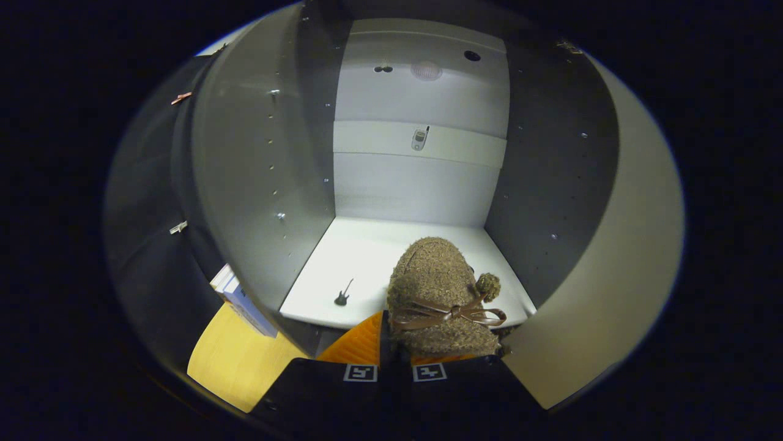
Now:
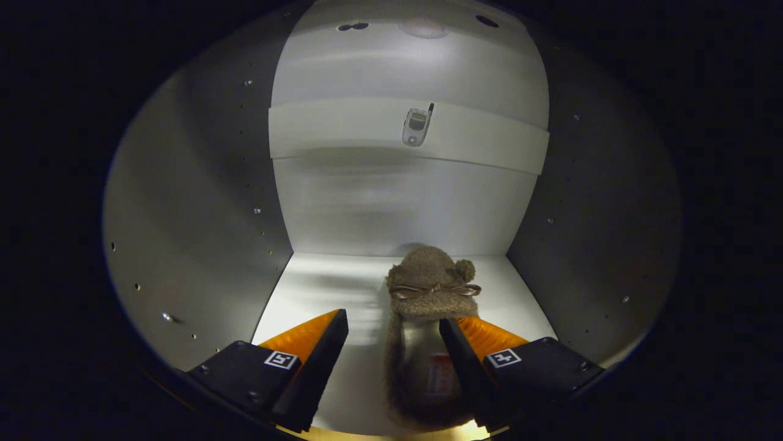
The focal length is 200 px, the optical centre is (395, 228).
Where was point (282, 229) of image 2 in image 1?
[333, 198]
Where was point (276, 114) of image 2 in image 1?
[338, 126]
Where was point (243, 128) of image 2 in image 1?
[320, 133]
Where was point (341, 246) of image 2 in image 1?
[369, 212]
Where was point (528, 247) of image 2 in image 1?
[496, 218]
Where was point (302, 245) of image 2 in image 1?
[342, 211]
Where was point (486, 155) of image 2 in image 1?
[461, 157]
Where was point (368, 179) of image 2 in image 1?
[390, 169]
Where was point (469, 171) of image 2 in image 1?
[451, 166]
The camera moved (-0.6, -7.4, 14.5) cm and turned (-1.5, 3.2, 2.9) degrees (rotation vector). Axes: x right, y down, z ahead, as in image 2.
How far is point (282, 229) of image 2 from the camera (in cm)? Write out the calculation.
Match in image 1: (333, 198)
Lens distortion: too large to triangulate
Depth by eye: about 23.6 cm
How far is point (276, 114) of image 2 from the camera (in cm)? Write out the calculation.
Match in image 1: (338, 126)
Lens distortion: too large to triangulate
Depth by eye: about 15.9 cm
